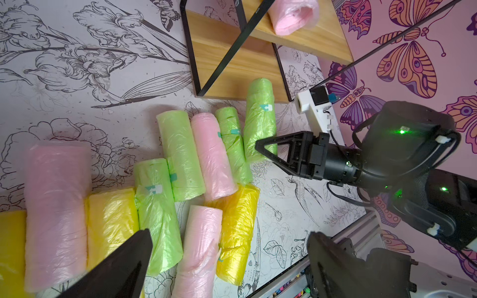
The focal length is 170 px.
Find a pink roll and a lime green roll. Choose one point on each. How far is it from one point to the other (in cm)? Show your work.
Pink roll: pixel (221, 186), depth ≈ 27.5 cm
Lime green roll: pixel (260, 124), depth ≈ 29.6 cm
Difference in the image plane ≈ 12.0 cm
Depth difference = 29.6 − 27.5 = 2.1 cm
Distance = √(difference in the image plane² + depth difference²) = √(12.0² + 2.1²) = 12.2 cm
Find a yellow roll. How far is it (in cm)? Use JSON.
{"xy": [237, 205], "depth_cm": 28.2}
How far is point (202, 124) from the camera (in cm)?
29.1
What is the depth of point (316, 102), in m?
0.28
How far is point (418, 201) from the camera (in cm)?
20.8
